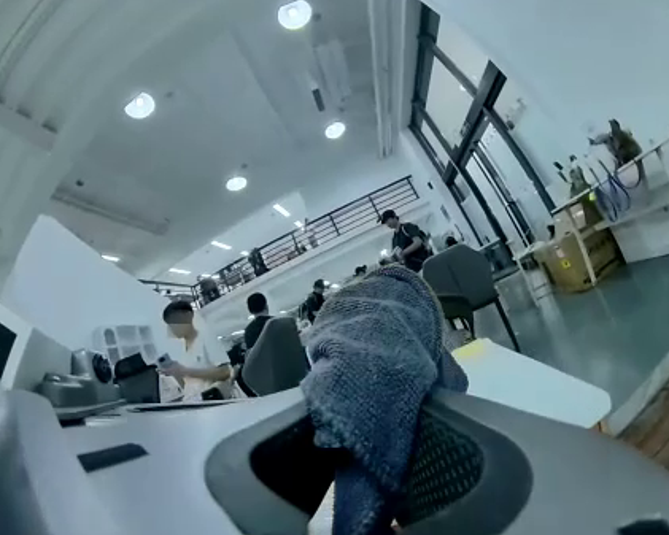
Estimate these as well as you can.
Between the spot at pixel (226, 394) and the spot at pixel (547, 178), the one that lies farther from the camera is the spot at pixel (547, 178).
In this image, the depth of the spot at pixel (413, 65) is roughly 379 cm.
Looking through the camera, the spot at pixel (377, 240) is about 616 cm away.
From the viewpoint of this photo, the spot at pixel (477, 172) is 378 cm away.
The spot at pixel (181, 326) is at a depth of 154 cm.
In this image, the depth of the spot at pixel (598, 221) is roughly 127 cm.
